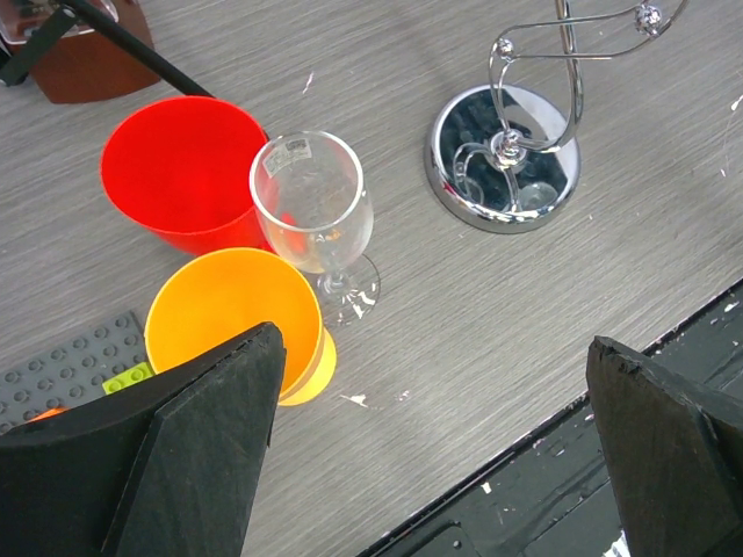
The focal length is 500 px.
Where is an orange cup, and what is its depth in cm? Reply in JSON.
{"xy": [236, 289], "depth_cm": 28.3}
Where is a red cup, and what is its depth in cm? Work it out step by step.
Location: (181, 147)
Endpoints: (184, 96), (184, 250)
Apparent size = 250 - 96 = 154 px
True size ~ 8.4 cm
Distance = focal length * true size / apparent size = 500 * 8.4 / 154 = 27.3 cm
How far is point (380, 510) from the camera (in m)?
0.389
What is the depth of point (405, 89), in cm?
48.0
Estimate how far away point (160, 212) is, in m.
0.307
